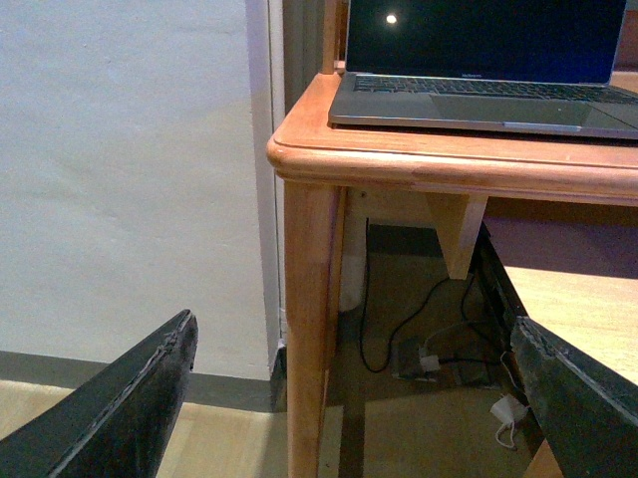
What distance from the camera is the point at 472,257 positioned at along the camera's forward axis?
0.326 m

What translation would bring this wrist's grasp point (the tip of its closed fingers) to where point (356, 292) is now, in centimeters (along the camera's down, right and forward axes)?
(10.3, 9.0, 94.0)

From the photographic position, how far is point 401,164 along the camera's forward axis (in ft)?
0.879

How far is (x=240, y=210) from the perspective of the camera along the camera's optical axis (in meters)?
0.660

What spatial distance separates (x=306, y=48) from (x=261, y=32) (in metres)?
0.125

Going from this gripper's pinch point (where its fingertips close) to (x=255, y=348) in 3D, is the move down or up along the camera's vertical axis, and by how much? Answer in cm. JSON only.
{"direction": "down", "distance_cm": 19.6}

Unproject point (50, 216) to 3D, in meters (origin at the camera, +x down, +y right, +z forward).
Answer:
(-0.050, -0.475, 0.699)

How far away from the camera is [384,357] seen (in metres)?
1.140

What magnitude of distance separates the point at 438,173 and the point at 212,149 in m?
0.428

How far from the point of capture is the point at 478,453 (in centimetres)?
89.1

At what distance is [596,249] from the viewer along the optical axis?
1.067 ft

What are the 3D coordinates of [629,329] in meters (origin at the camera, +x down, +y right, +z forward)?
(0.053, 0.196, 0.248)

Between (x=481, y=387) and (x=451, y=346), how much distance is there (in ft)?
0.524

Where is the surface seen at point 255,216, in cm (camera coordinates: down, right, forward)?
(-4.7, -10.4, 66.3)

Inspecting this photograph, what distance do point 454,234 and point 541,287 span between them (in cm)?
7.6

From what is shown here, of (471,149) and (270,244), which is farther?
(270,244)

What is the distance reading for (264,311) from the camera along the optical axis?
2.550ft

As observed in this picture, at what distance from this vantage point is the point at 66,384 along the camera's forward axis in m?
0.983

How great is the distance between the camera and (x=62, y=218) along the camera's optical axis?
0.699 m

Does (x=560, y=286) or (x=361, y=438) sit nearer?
(x=560, y=286)

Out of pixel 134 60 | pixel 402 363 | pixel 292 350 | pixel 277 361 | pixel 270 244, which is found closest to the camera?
pixel 292 350

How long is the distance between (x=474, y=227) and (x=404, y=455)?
75.6 centimetres

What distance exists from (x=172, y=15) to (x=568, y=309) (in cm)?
55.4

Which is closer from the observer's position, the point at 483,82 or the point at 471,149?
the point at 471,149

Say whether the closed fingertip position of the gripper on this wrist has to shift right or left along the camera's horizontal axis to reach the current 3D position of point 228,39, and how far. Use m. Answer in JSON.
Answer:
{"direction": "left", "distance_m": 0.128}

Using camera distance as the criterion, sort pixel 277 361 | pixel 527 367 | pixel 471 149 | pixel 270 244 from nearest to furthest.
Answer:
pixel 527 367
pixel 471 149
pixel 270 244
pixel 277 361

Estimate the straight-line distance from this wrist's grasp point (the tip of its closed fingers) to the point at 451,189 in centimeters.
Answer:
20.0
